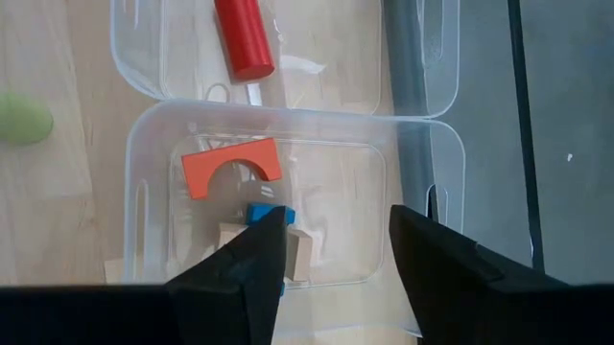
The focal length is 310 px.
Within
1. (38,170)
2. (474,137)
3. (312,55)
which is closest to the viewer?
(38,170)

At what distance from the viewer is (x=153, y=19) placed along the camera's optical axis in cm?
22.0

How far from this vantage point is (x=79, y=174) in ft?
0.687

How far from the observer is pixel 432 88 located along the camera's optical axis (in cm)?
21.8

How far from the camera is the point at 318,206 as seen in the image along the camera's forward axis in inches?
10.20

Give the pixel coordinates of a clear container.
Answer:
[421, 207]

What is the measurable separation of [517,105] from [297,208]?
1.551 meters

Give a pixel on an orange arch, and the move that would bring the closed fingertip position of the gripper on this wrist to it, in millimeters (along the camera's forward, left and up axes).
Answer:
(226, 153), offset (96, 63, 31)

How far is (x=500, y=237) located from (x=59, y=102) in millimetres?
1610

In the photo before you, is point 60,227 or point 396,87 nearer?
point 60,227

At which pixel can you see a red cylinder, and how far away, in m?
(243,40), 0.211 m

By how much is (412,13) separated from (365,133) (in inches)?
3.93

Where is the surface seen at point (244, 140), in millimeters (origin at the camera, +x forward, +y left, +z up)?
(239, 48, 25)

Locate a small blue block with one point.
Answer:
[261, 213]

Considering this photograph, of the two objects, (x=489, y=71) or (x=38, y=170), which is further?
(x=489, y=71)

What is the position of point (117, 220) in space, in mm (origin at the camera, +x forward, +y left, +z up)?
(217, 132, -33)

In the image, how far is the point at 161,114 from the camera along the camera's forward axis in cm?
22.3

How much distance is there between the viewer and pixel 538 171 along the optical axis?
145.6cm

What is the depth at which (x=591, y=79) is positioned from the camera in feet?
5.063

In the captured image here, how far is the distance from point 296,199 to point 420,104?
121 mm

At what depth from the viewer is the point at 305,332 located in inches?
10.20
